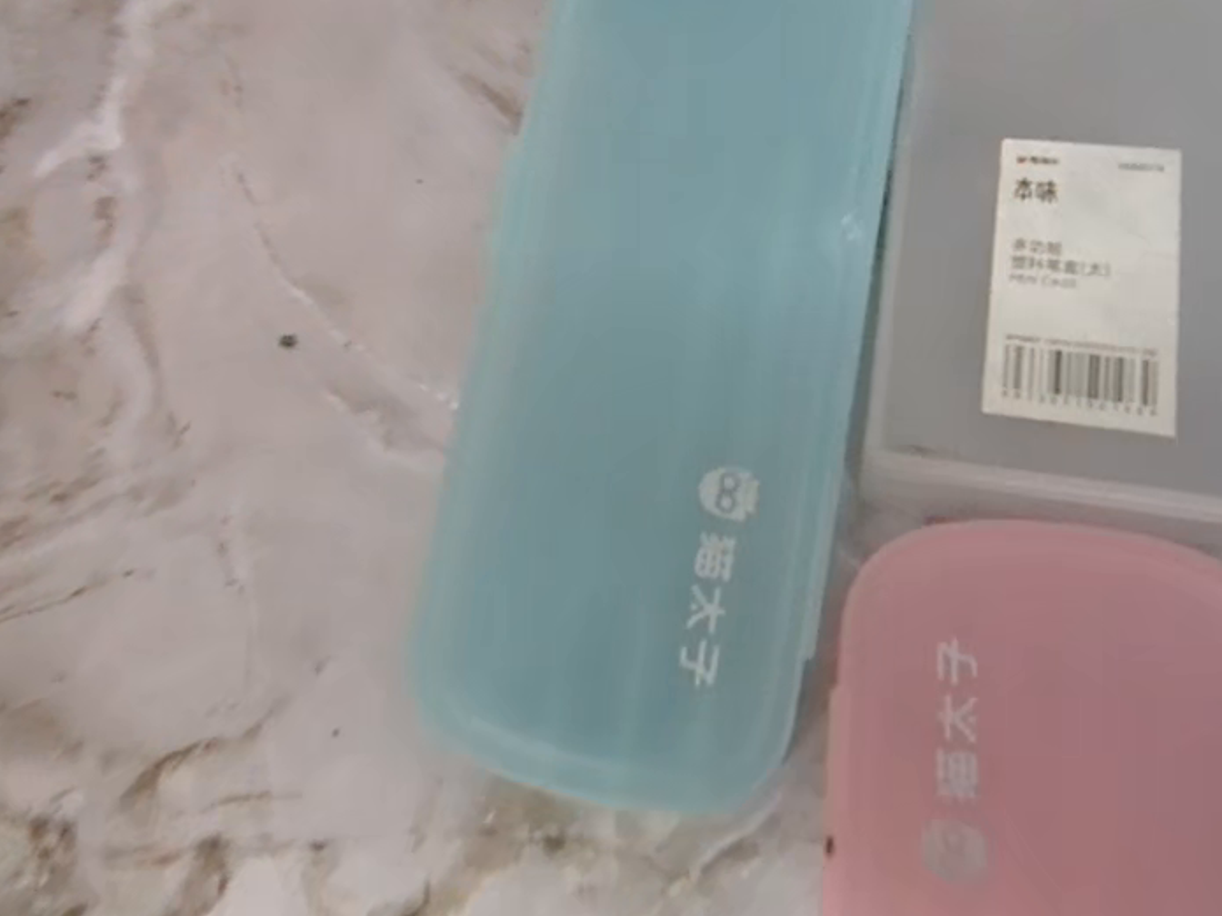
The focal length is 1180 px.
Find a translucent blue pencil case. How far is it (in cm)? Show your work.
Position in the image: (646, 477)
Opposite edges: (492, 230), (866, 304)
Size in the image = √((866 − 492)² + (304 − 230)²) = 381 px
Real size ≈ 7.7 cm
Depth = focal length × real size / size in the image = 1180 × 7.7 / 381 = 23.8 cm
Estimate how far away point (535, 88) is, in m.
0.257
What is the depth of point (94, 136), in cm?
31.0
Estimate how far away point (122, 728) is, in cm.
25.3
